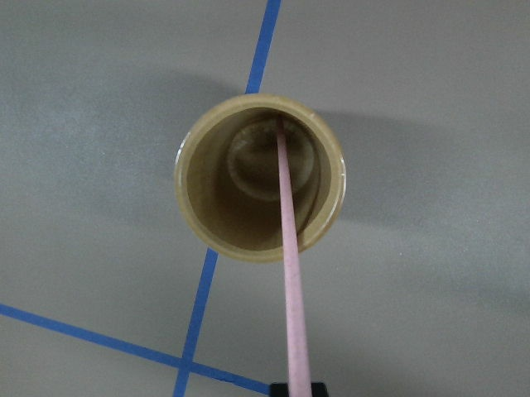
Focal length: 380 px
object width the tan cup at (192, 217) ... 81 millimetres
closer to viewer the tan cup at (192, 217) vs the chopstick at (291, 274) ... The chopstick
